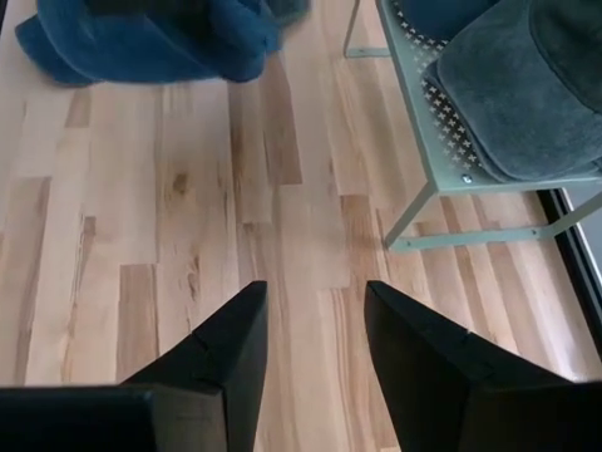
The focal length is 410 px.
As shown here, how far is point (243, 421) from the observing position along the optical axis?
0.073 metres

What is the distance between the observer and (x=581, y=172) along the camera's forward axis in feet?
1.253

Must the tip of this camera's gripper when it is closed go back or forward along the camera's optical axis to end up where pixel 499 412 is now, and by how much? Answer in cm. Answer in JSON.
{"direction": "back", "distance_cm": 5.7}

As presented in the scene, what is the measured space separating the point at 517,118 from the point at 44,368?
49.8cm

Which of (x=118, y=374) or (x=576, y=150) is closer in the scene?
(x=576, y=150)

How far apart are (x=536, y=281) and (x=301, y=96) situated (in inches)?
15.29

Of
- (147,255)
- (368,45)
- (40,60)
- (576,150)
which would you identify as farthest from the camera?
(368,45)

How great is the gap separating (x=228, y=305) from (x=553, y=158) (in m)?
0.353

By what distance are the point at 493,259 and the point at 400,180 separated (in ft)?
0.494

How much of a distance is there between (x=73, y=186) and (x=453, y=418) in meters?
0.517

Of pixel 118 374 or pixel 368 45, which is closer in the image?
pixel 118 374

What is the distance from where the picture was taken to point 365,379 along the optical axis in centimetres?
43.5

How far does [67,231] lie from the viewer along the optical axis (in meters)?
0.456

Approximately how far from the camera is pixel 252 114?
0.552 metres

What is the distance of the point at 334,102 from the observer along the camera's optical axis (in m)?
0.579

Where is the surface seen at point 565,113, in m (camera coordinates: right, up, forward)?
(0.211, 0.090, 0.332)

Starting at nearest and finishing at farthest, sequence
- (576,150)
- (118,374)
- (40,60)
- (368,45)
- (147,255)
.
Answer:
1. (576,150)
2. (118,374)
3. (147,255)
4. (40,60)
5. (368,45)

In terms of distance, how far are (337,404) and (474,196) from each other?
0.319m

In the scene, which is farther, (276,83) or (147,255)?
(276,83)

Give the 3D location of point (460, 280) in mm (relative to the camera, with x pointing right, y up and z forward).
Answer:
(191, -65, 495)

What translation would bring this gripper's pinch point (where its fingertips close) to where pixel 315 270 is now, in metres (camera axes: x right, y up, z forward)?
(0.010, -0.033, 0.367)

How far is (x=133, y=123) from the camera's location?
0.524 meters

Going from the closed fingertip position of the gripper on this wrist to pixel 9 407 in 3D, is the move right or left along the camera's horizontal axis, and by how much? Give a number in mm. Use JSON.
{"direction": "left", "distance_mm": 31}

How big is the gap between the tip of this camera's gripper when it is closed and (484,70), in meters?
0.319

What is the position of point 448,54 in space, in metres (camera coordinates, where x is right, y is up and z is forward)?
(0.133, 0.156, 0.374)

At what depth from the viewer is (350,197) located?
521mm

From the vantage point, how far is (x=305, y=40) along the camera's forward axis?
2.031 feet
